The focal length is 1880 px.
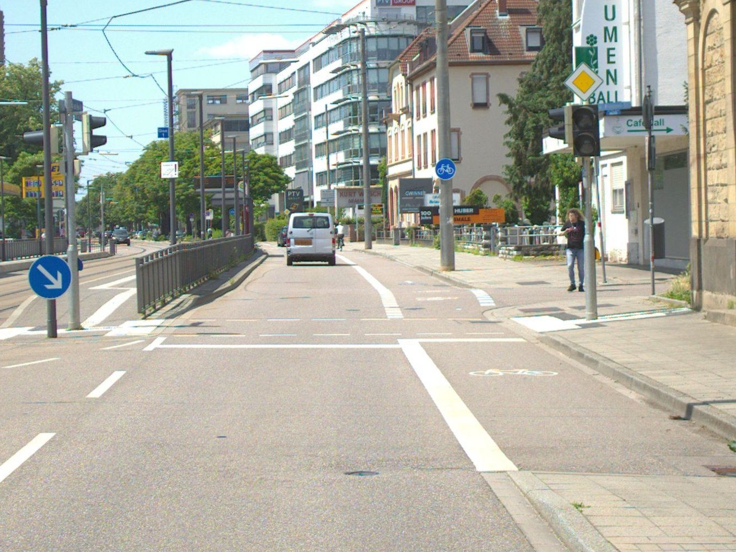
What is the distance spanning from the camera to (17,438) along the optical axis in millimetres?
13528

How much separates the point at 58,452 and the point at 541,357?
34.8ft

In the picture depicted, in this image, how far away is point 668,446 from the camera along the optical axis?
44.8 feet

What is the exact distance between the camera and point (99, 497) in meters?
10.5

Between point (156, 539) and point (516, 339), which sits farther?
point (516, 339)

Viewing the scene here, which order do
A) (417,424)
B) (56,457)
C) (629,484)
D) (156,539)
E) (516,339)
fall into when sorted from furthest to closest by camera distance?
(516,339) → (417,424) → (56,457) → (629,484) → (156,539)

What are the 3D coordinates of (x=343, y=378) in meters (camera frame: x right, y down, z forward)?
(-0.25, 1.06, 19.43)

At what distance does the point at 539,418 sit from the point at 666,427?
1.12 m

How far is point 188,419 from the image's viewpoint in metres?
15.1

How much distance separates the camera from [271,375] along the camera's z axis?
19708 mm

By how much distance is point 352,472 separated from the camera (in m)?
11.9

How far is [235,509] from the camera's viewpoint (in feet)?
33.2

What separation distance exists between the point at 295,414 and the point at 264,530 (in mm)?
6215

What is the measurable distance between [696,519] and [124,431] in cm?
568

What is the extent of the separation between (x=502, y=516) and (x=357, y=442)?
358 centimetres

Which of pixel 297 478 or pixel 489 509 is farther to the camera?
pixel 297 478

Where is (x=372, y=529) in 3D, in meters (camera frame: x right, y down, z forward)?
(0.02, 1.27, 9.50)

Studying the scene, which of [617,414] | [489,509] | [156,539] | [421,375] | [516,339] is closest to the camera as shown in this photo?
[156,539]

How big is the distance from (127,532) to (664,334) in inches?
624

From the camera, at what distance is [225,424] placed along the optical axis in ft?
48.2

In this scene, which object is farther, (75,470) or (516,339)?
(516,339)

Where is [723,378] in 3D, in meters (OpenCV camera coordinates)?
(3.37, 0.96, 17.93)

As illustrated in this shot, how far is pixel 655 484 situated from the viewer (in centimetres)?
1148
